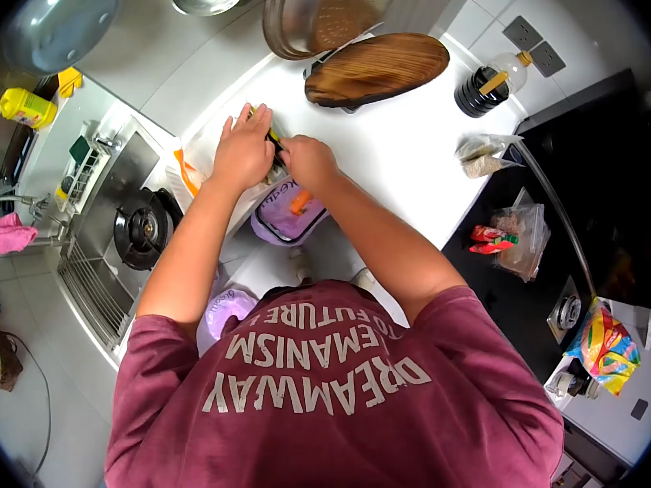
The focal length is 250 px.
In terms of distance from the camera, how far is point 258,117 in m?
0.354

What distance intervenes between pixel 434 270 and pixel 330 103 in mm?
321

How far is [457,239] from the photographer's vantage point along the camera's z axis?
592 millimetres

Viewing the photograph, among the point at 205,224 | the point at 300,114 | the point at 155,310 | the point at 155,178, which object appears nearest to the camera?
the point at 155,310

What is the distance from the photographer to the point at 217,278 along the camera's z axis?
1.130m

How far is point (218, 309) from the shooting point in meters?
1.090

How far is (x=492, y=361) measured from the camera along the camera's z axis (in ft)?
0.564

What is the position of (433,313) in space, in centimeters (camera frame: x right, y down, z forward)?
(12.0, 7.7, 25.2)

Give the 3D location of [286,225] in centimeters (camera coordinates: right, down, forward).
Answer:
(-11.4, -5.5, 72.0)

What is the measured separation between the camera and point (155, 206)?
23.36 inches

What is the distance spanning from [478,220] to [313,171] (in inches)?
18.50

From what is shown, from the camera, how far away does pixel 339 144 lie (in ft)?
1.769

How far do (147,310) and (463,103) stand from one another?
0.812 meters

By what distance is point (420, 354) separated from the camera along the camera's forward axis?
0.208 metres

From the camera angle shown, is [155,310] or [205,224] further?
[205,224]

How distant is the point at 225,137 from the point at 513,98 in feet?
2.623

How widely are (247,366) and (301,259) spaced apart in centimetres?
103.7

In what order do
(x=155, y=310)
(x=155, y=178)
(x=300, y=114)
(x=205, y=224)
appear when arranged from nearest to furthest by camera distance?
(x=155, y=310) < (x=205, y=224) < (x=300, y=114) < (x=155, y=178)

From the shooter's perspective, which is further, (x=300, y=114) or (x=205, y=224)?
(x=300, y=114)

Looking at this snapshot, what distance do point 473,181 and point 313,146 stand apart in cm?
45.5

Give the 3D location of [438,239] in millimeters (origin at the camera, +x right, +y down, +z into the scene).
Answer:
(269, -9, 555)

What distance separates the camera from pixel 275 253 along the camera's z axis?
1221 mm
